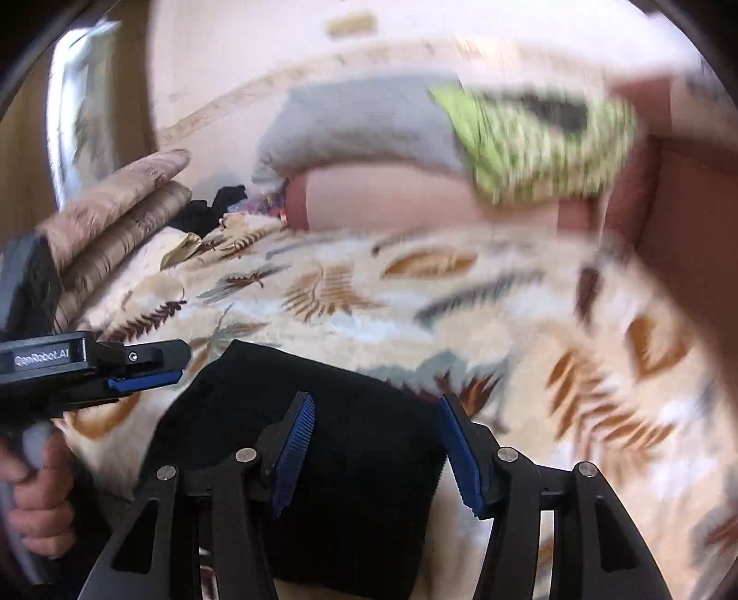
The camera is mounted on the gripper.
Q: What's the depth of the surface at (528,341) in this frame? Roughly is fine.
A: 23 cm
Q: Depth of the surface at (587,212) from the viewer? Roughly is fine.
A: 50 cm
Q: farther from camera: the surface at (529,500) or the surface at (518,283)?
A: the surface at (518,283)
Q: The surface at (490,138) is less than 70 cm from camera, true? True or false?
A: true
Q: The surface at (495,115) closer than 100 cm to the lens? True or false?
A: true
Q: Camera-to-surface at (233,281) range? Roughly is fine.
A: 47 cm
